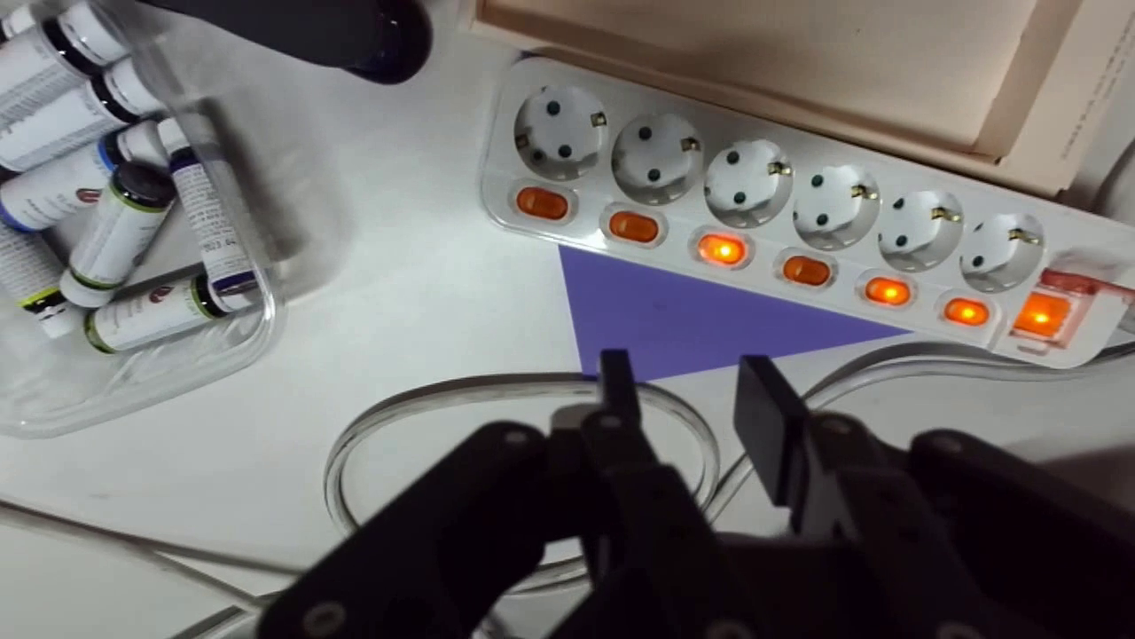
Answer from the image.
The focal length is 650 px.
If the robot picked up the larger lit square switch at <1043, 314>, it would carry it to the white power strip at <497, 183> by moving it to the left in the frame.
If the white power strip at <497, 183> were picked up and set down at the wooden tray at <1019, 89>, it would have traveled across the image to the right.
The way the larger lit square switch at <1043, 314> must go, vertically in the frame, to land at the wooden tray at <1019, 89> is up.
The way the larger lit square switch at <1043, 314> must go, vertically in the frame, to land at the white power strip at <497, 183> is up.
